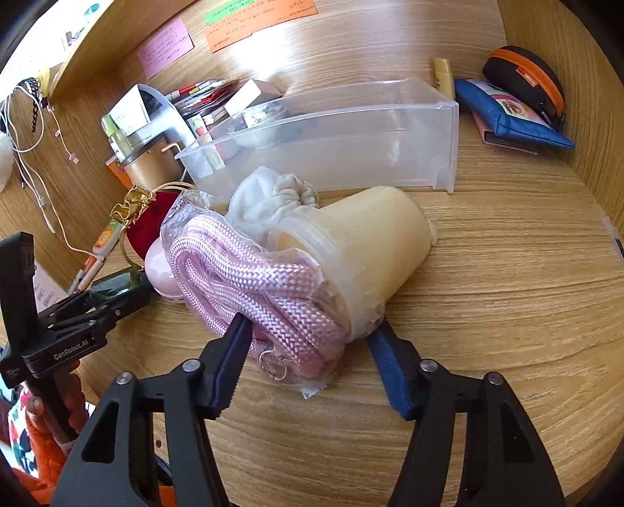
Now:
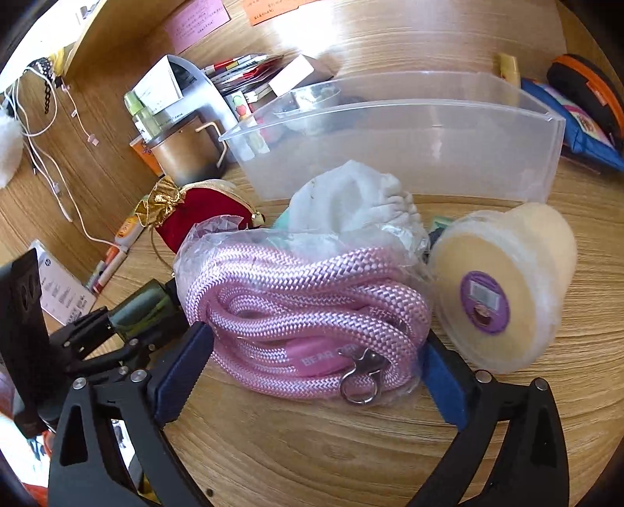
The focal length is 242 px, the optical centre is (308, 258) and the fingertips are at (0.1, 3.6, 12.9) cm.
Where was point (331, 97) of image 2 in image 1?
[277, 115]
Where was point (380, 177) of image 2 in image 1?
[278, 176]
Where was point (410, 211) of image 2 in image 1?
[307, 201]
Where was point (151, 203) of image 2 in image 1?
[128, 202]
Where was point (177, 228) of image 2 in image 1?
[150, 224]
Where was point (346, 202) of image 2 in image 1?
[251, 198]
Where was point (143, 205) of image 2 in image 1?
[120, 206]
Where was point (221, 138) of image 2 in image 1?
[180, 154]
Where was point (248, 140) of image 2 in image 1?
[207, 158]
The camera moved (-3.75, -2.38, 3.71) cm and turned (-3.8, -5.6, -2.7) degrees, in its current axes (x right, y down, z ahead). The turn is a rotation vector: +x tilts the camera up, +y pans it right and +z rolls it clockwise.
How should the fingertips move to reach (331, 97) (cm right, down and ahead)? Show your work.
Match in image 1: (277, 115)
Lens distortion: too large to triangulate
Depth ≈ 25.1 cm
Right of the camera ≈ 2.9 cm
Down from the camera ≈ -20.1 cm
From the fingertips = (right, down, depth) − fingertips = (2.9, -20.1, 25.1) − (0.1, 3.6, 12.9) = (2.8, -23.7, 12.2) cm
Would the fingertips close on that exact spot? no
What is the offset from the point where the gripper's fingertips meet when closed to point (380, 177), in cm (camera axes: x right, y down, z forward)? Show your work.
Match in image 1: (278, 176)
Lens distortion: too large to triangulate
Depth ≈ 11.0 cm
Right of the camera ≈ 3.5 cm
Down from the camera ≈ -4.0 cm
From the fingertips = (right, down, depth) − fingertips = (3.5, -4.0, 11.0) − (0.1, 3.6, 12.9) = (3.4, -7.6, -1.9) cm
Would the fingertips close on that exact spot? no
